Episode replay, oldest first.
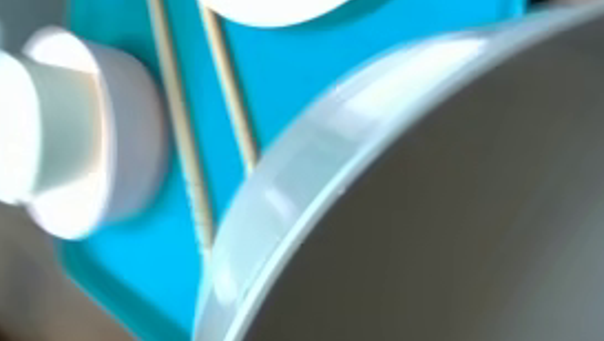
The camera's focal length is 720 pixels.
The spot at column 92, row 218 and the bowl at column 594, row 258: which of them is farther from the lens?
The spot at column 92, row 218
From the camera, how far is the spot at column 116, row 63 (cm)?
38.4 centimetres
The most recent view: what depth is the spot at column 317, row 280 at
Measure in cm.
12.1 centimetres
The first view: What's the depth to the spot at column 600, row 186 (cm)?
13.2 centimetres
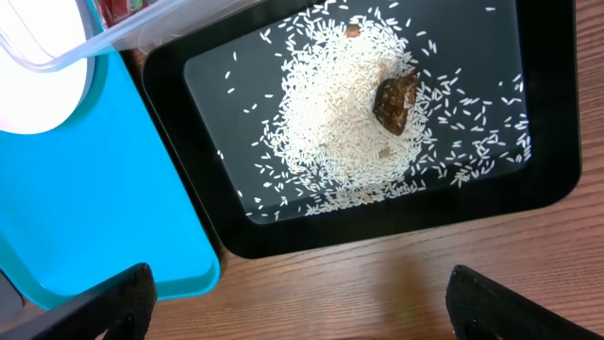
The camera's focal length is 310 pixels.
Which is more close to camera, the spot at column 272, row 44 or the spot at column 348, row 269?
The spot at column 272, row 44
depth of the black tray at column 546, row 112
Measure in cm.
21.4 centimetres
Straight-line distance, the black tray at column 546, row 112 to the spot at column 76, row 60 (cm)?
30.0 centimetres
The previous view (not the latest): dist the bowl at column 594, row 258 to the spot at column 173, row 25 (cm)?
30.5 centimetres
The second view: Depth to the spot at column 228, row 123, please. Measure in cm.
26.8 centimetres
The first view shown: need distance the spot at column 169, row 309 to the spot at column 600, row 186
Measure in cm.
32.4 centimetres
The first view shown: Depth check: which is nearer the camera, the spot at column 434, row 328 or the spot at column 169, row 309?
The spot at column 434, row 328
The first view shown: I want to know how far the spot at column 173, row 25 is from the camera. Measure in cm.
39.9 centimetres
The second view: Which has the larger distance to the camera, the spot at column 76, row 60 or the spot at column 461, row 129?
The spot at column 461, row 129
